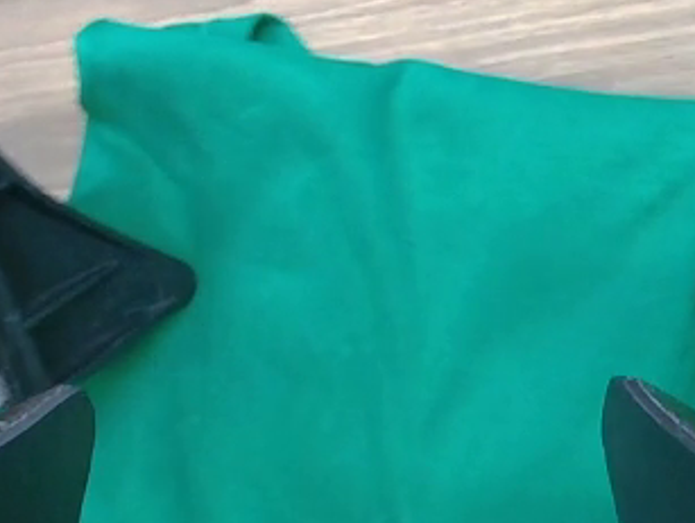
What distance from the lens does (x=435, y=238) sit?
279 millimetres

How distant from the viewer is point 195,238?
328mm

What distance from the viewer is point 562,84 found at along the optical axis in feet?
0.93

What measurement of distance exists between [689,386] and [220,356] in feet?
0.51

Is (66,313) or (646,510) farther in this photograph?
(66,313)

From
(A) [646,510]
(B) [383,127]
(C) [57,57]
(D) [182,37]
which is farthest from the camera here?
(C) [57,57]

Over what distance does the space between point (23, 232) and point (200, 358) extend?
0.08 metres

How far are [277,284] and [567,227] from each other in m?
0.10

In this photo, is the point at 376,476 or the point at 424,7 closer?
the point at 376,476

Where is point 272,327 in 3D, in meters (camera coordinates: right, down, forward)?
(-0.025, 0.023, 0.307)

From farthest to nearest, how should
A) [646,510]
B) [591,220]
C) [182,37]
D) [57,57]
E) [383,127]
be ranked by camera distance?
[57,57], [182,37], [383,127], [591,220], [646,510]

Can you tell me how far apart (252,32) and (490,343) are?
0.507 ft

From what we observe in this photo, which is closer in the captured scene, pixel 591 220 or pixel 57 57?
pixel 591 220

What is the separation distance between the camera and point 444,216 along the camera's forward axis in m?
0.28

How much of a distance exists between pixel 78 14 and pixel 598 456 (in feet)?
0.94

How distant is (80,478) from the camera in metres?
0.14

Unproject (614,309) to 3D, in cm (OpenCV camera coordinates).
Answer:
(7.7, 1.4, 25.5)

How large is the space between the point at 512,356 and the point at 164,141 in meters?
0.15

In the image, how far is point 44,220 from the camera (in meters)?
0.28

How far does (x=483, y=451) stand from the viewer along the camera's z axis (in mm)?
263

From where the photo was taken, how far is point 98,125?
13.85 inches

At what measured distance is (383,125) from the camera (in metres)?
0.29

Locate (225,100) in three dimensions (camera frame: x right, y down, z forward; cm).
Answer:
(-4.3, -5.6, 31.8)
